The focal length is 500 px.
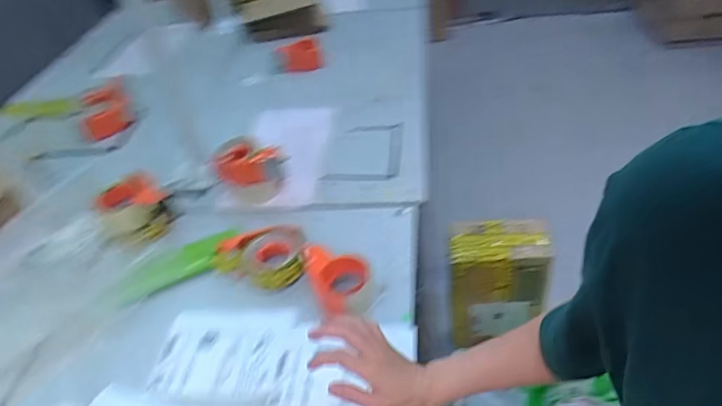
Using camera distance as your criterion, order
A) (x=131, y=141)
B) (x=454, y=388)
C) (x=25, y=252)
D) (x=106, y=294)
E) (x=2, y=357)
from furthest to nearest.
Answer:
(x=131, y=141) → (x=25, y=252) → (x=106, y=294) → (x=2, y=357) → (x=454, y=388)

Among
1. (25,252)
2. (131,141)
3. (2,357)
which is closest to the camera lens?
(2,357)

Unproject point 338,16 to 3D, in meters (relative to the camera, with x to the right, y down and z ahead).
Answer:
(-0.077, -0.669, 1.816)

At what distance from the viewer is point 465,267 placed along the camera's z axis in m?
1.205

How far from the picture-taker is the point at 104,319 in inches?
33.25

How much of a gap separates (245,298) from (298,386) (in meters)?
0.218

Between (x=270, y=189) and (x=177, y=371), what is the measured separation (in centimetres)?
39.1

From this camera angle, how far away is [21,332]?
85.1 cm

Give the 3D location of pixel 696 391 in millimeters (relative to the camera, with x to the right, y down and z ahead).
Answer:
(154, 86, 217)

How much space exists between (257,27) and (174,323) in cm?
126.4

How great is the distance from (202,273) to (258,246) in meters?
0.120

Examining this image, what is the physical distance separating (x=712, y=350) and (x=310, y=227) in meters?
0.841

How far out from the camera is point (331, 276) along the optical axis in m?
0.802

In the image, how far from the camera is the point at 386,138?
3.982 feet

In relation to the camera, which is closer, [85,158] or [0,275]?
[0,275]

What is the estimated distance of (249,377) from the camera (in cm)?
74.2

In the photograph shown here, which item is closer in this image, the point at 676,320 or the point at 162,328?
the point at 676,320

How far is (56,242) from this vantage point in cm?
100.7

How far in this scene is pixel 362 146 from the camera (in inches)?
47.02

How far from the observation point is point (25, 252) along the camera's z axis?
0.998m

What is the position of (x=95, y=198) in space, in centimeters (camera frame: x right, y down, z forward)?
(-51.8, -0.8, 100.9)

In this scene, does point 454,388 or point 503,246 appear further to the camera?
point 503,246

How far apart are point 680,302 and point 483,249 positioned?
1.041m
